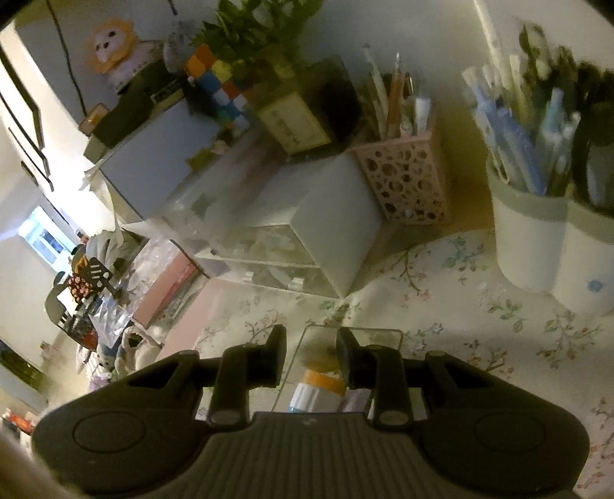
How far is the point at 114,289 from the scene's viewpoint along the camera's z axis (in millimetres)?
547

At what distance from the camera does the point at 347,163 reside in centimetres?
24.0

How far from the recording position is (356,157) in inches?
9.80

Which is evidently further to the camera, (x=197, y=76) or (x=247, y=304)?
(x=247, y=304)

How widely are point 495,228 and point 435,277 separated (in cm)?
6.5

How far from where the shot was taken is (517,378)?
136 mm

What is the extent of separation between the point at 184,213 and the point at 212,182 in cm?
3.6

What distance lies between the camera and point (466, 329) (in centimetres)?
17.8

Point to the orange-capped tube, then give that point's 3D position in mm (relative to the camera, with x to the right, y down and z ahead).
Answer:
(322,382), at (7, 64, 150)

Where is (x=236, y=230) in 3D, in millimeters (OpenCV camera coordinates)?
(-62, -31, 239)

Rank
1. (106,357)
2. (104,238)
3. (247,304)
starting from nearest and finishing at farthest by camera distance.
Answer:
(247,304)
(106,357)
(104,238)

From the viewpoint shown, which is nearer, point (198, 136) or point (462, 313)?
point (462, 313)

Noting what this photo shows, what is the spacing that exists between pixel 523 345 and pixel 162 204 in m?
0.313

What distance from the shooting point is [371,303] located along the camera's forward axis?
0.231 meters

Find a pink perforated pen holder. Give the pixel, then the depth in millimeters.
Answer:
(406, 184), 237 millimeters

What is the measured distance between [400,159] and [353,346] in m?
0.172

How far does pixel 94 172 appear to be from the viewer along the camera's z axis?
0.609ft

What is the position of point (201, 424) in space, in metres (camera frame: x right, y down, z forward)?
(-0.023, 0.033, 0.050)

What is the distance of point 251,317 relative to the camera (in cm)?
29.5
